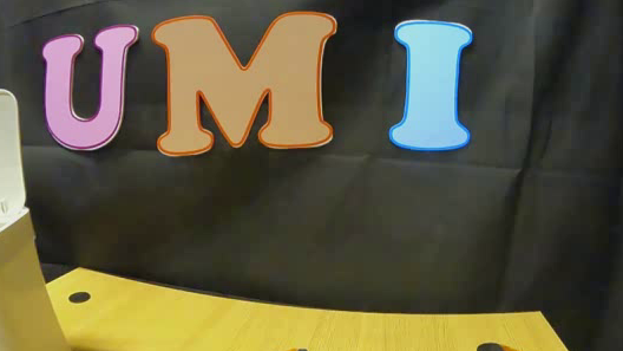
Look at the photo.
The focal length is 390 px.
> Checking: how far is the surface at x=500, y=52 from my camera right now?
around 68.3 centimetres
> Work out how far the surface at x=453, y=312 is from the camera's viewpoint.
around 74.5 centimetres
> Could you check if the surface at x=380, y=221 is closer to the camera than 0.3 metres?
no
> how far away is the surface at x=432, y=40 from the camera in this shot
around 69.2 centimetres
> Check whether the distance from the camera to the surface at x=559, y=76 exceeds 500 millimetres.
yes
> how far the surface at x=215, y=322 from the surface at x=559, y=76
around 89.3 centimetres
